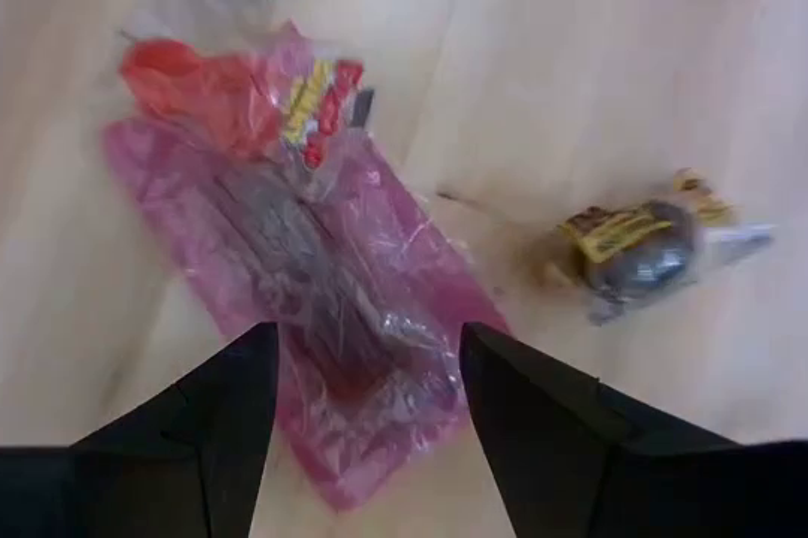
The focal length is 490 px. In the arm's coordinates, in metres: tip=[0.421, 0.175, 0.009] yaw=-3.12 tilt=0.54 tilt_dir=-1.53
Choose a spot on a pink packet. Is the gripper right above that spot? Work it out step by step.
Pink packet: at (310, 284)
Going straight down, the gripper lands at: (379, 352)
Offset right in the image ≈ -0.017 m
Offset up in the image ≈ 0.016 m
Image right, in the arm's axes = (cos(yaw), sin(yaw)) = (cos(-3.12), sin(-3.12)) = (-1.000, -0.022)
Image up, in the arm's axes = (-sin(yaw), cos(yaw)) = (0.022, -1.000)
Move = offset right × image right + offset up × image up = -0.017 × (-1.000, -0.022) + 0.016 × (0.022, -1.000) = (0.017, -0.016) m
New position = tip + move = (0.421, 0.175) + (0.017, -0.016) = (0.438, 0.159) m
Length of the move = √(0.017² + (-0.016)²) = 0.023 m
Lined up (within 0.02 m)? 0.023 ≥ 0.02, so no
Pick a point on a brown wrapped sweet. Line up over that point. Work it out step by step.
Brown wrapped sweet: at (645, 247)
Going straight down, the gripper lands at: (379, 352)
Offset right in the image ≈ 0.060 m
Offset up in the image ≈ 0.023 m
Image right, in the arm's axes = (cos(yaw), sin(yaw)) = (cos(-3.12), sin(-3.12)) = (-1.000, -0.022)
Image up, in the arm's axes = (-sin(yaw), cos(yaw)) = (0.022, -1.000)
Move = offset right × image right + offset up × image up = 0.060 × (-1.000, -0.022) + 0.023 × (0.022, -1.000) = (-0.059, -0.024) m
New position = tip + move = (0.421, 0.175) + (-0.059, -0.024) = (0.362, 0.151) m
Length of the move = √((-0.059)² + (-0.024)²) = 0.064 m
Already lined up (within 0.02 m)? 0.064 ≥ 0.02, so no
